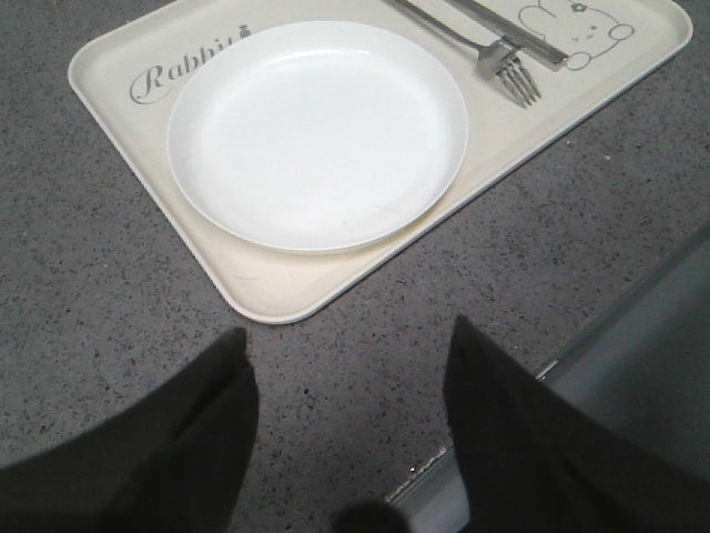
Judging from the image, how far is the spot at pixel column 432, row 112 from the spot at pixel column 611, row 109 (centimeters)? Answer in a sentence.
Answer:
The actual distance between the spot at pixel column 432, row 112 and the spot at pixel column 611, row 109 is close to 11.9 cm.
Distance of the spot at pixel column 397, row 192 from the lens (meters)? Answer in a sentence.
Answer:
From the lens, the spot at pixel column 397, row 192 is about 0.326 m away.
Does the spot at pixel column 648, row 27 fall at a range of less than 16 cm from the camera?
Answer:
no
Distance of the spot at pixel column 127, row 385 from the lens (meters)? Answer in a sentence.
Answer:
From where the picture was taken, the spot at pixel column 127, row 385 is about 0.275 m away.
